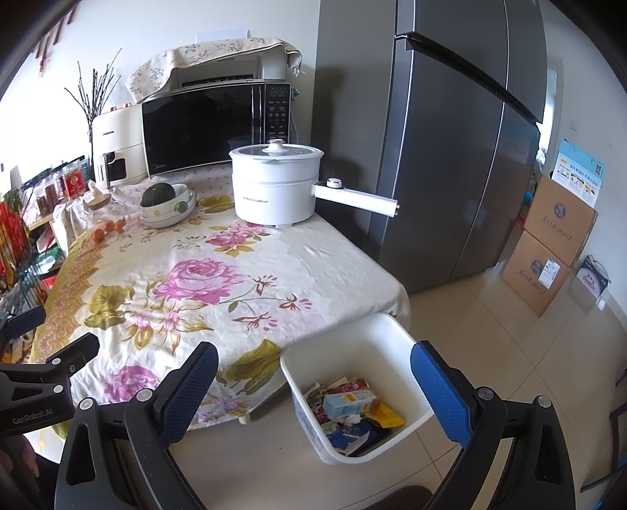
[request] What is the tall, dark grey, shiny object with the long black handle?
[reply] A refrigerator.
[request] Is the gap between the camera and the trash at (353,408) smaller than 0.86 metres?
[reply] Yes
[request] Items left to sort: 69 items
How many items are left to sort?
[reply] There are 69 items left to sort.
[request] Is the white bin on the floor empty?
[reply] No, there are packets and wrappers in the bottom of it.
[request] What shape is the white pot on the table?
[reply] The pot is round, with a long straight handle sticking out of its side.
